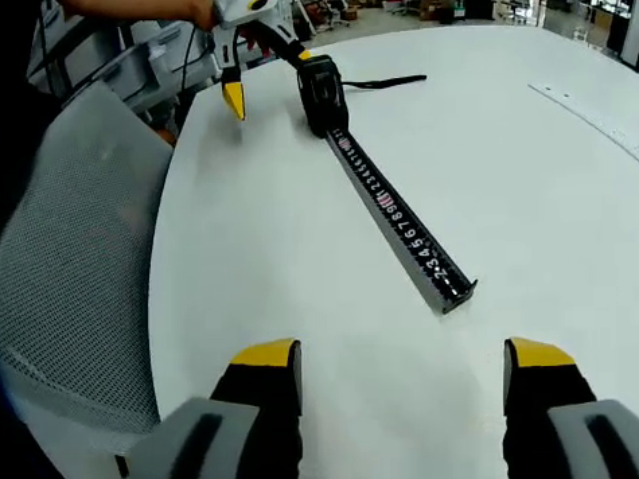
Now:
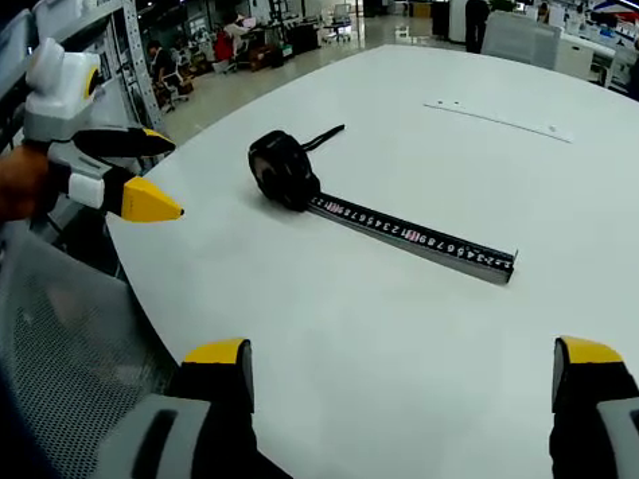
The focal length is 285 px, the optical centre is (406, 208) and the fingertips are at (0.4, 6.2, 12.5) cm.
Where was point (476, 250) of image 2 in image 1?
[434, 252]
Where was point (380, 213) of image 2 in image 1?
[373, 165]
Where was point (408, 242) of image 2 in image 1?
[375, 206]
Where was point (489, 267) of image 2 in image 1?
[431, 281]
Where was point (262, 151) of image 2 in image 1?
[302, 68]
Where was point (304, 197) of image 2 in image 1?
[327, 124]
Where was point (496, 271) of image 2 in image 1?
[437, 292]
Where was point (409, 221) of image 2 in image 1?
[393, 185]
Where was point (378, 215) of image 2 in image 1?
[370, 166]
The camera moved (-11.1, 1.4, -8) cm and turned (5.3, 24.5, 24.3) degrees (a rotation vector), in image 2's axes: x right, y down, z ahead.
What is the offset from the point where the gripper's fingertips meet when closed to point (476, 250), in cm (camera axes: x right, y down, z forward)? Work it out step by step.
In image 1: (434, 252)
Lens distortion: small
With the camera's turn undone = (434, 252) rotated by (-5.3, -24.5, -24.3) degrees = (335, 291)
Shift in x = 335 - 476 = -141 px
Pixels from centre = 335 - 406 = -71 px
Depth = (focal length × move right - pixels from centre × move ahead) / shift = (285 × (-11.1) - (-71) × (-8)) / (-141) = (-3163.5 - 568) / (-141) = -3731.5 / (-141) = 26.5 cm
Right of the camera ≈ 6.8 cm
Down from the camera ≈ 4.0 cm
Offset = (right, down, depth) - fingertips = (6.8, 4.0, 26.5) - (0.4, 6.2, 12.5) = (6.4, -2.2, 14.0) cm
Is that point where the fingertips would close? no
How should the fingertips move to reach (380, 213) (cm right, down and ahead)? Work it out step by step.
In image 1: (373, 165)
Lens distortion: small
With the camera's turn undone = (373, 165) rotated by (-5.3, -24.5, -24.3) degrees = (226, 235)
Shift in x = 226 - 380 = -154 px
Pixels from centre = 226 - 406 = -180 px
Depth = (focal length × move right - pixels from centre × move ahead) / shift = (285 × (-11.1) - (-180) × (-8)) / (-154) = (-3163.5 - 1440) / (-154) = -4603.5 / (-154) = 29.9 cm
Right of the camera = (x - centre x) × depth / focal length = (380 - 406) × 29.9 / 285 = -2.7 cm
Down from the camera = (y - centre y) × depth / focal length = (213 - 208) × 29.9 / 285 = 0.5 cm
Offset = (right, down, depth) - fingertips = (-2.7, 0.5, 29.9) - (0.4, 6.2, 12.5) = (-3.1, -5.7, 17.4) cm
Is that point where the fingertips would close? no
